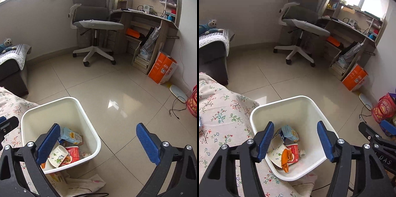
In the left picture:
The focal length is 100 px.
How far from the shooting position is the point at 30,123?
0.28 m

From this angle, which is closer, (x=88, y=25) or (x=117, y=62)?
(x=88, y=25)

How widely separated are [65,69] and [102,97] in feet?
1.80

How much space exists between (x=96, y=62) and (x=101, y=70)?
19.5 cm

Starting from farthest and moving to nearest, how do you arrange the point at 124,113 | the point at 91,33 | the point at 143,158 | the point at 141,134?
1. the point at 91,33
2. the point at 124,113
3. the point at 143,158
4. the point at 141,134

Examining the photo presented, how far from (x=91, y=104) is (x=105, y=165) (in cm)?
40.4

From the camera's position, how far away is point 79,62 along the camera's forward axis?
3.489ft

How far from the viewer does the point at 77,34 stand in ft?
3.68

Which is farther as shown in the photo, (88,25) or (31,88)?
(31,88)

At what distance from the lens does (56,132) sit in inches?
3.80

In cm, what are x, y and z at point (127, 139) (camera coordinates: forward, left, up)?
(49.7, -16.3, -23.5)

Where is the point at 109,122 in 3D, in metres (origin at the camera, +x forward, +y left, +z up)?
(0.570, -0.065, -0.147)

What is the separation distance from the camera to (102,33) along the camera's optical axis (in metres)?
1.13

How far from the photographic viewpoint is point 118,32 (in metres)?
1.08

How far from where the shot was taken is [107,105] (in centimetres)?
66.2

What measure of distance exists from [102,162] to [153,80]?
3.142 feet

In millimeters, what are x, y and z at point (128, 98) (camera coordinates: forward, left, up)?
(719, -230, -1)

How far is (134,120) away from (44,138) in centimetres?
59.9

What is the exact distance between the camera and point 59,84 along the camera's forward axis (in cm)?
78.1

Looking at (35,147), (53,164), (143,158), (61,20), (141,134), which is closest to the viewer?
(35,147)

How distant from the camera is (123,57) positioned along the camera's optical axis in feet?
4.16

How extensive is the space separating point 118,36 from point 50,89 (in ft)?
3.74

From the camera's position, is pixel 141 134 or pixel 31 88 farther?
pixel 31 88
